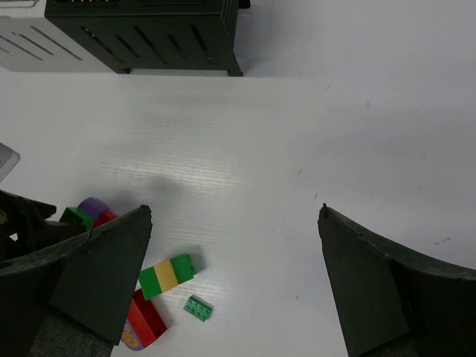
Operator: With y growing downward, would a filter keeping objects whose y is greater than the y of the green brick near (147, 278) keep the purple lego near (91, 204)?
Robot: no
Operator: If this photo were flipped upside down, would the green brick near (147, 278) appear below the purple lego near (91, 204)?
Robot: no
